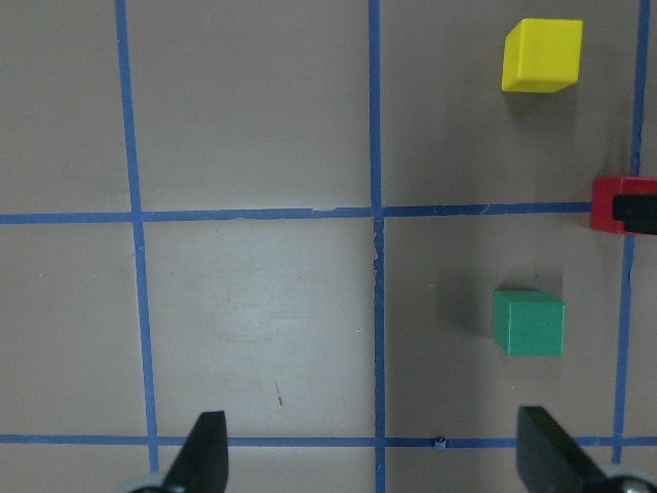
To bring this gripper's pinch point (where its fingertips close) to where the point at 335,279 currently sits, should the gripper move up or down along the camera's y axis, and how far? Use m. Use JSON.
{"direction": "up", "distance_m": 0.026}

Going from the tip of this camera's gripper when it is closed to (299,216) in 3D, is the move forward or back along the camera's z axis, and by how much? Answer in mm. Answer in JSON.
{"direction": "forward", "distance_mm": 304}

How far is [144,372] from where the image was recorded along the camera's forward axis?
49.3 centimetres

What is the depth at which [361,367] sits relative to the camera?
481mm

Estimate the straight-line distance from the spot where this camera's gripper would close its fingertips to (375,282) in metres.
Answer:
0.31

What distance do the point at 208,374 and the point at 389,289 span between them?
0.20 metres

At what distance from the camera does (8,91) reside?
18.16 inches

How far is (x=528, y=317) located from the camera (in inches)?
16.36

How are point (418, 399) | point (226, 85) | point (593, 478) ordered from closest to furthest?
point (593, 478)
point (226, 85)
point (418, 399)

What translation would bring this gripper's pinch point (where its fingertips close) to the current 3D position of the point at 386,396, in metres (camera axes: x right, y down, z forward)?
(0.044, 0.093, 0.324)

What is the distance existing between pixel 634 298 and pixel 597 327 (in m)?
0.04

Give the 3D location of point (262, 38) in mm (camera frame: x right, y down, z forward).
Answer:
(-64, -196, 444)

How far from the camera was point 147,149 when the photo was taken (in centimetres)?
46.2

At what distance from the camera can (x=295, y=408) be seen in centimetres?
49.0

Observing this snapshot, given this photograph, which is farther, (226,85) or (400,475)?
(400,475)

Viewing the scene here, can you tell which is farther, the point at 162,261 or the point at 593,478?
the point at 162,261

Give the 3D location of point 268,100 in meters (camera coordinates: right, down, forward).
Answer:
(-0.059, -0.140, 0.451)

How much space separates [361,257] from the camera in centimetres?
46.7

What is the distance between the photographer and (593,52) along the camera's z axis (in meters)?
0.43

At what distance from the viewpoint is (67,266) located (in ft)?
1.58

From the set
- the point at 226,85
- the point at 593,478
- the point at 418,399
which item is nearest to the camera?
the point at 593,478

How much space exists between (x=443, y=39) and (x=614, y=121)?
0.575 feet

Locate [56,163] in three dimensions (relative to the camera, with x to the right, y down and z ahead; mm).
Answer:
(-270, -83, 468)

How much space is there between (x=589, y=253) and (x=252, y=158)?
1.105 feet

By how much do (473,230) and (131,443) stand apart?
0.42m

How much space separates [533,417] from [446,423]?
0.38 meters
